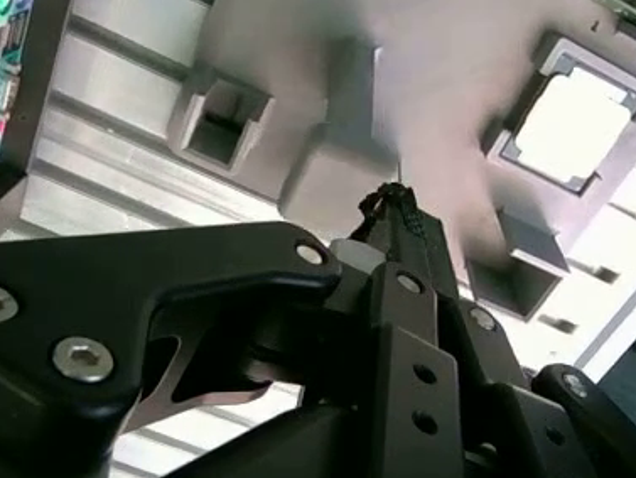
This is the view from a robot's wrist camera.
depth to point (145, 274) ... 9.4 centimeters
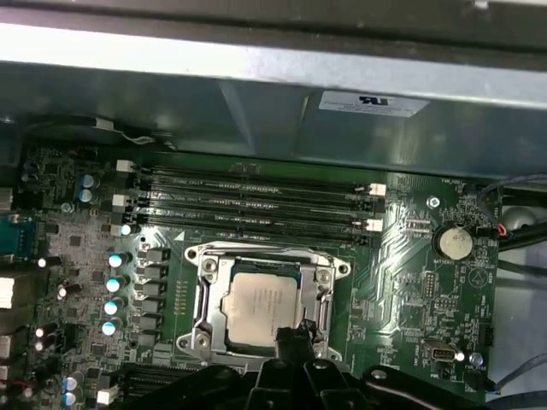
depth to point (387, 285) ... 21.2 centimeters
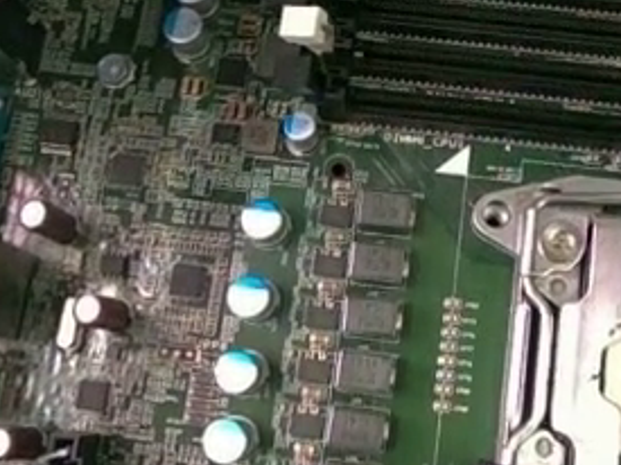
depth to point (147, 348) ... 18.1 centimeters
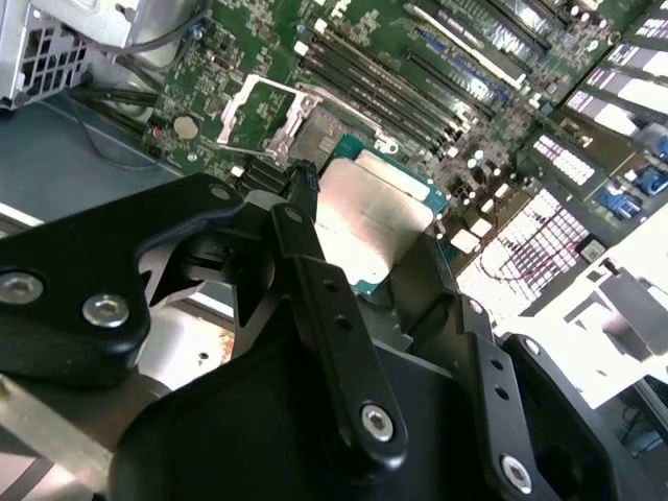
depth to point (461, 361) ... 9.7 centimeters
